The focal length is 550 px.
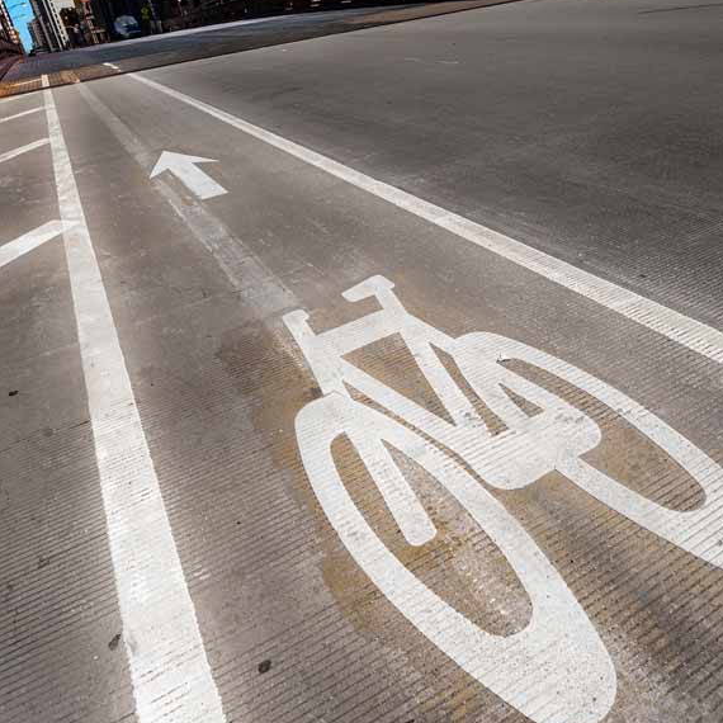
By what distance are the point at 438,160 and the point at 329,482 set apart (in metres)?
4.49

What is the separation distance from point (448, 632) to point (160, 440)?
1.54m

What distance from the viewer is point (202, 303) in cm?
368

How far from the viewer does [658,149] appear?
529cm

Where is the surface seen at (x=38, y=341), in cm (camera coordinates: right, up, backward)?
(-208, 13, -343)

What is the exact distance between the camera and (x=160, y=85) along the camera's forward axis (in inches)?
547

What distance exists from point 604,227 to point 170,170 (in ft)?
16.8

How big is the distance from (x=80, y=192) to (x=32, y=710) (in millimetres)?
6173

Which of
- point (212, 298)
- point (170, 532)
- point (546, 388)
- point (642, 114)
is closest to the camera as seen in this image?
point (170, 532)

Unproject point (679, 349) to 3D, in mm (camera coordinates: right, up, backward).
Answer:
(1525, 58, -2703)

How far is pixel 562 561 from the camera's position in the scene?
6.03ft

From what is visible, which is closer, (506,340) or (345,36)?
(506,340)

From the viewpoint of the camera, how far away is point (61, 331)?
353 cm

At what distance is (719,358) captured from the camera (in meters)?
2.62

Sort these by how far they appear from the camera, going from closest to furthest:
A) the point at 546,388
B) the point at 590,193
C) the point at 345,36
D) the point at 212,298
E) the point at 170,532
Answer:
the point at 170,532
the point at 546,388
the point at 212,298
the point at 590,193
the point at 345,36

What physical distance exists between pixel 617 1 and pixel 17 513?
20.2 m

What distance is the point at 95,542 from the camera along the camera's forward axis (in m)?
2.07

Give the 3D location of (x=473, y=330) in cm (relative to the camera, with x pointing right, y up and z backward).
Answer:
(61, 17, -300)

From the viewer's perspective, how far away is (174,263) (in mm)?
4328

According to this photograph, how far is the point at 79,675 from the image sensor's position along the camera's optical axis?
1668 millimetres

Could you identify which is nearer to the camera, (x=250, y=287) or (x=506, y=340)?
(x=506, y=340)

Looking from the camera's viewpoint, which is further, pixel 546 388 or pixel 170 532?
pixel 546 388

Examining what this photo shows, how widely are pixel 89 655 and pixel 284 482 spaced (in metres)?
0.88
